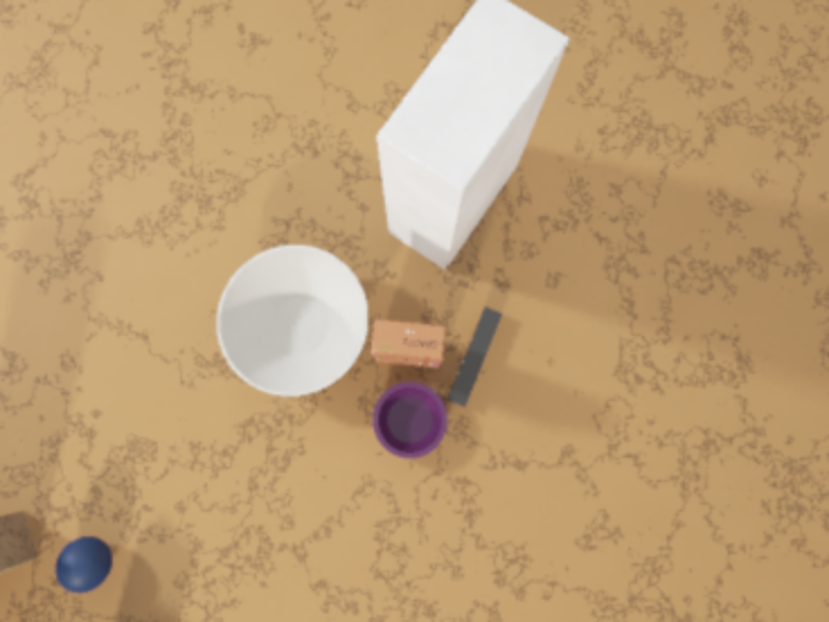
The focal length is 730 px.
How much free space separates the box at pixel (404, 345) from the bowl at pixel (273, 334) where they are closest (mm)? ~9 mm
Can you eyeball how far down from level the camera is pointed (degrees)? ~82 deg
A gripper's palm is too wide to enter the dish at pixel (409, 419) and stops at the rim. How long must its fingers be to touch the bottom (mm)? ~19 mm
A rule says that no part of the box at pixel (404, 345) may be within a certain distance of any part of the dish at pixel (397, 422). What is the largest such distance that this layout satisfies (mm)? ~14 mm
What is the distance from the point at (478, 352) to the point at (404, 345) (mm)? ~104 mm
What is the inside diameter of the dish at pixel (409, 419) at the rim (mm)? ~50 mm
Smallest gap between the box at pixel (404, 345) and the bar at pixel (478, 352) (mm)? ~16 mm
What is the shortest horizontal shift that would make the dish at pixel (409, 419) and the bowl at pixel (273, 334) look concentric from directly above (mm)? ~119 mm
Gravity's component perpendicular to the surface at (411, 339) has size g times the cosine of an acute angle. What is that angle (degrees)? ~0 deg
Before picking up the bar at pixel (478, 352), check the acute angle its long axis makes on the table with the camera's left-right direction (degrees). ~67 deg
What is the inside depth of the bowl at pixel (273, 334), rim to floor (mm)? ~42 mm
